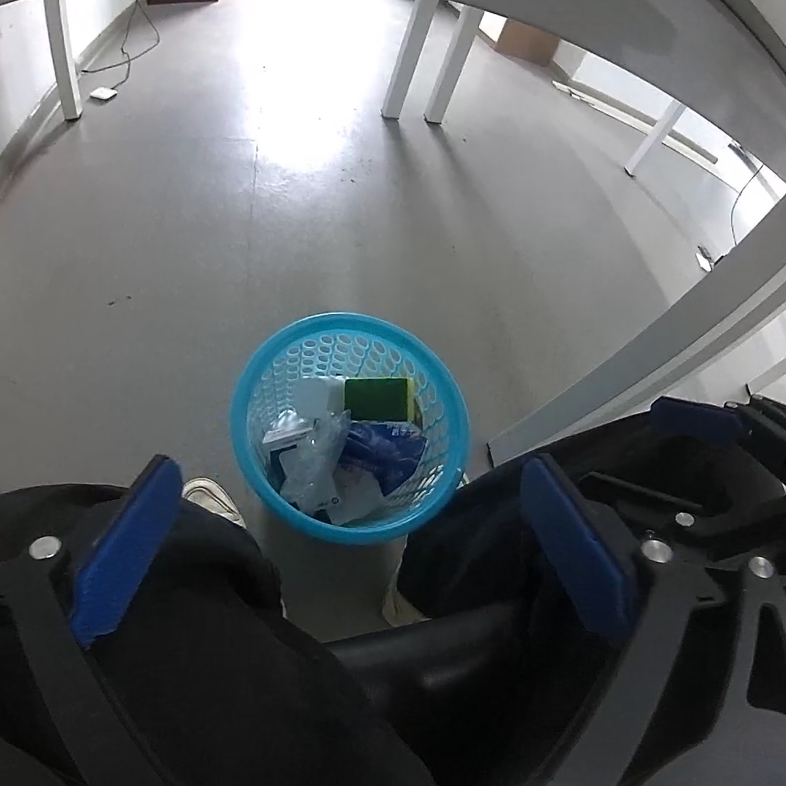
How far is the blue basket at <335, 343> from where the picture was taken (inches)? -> Somewhere near 21.1 in.
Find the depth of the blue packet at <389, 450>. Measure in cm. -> 51.8 cm.
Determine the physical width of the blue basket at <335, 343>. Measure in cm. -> 25.8 cm
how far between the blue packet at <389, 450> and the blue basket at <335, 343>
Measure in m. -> Close to 0.149 m.
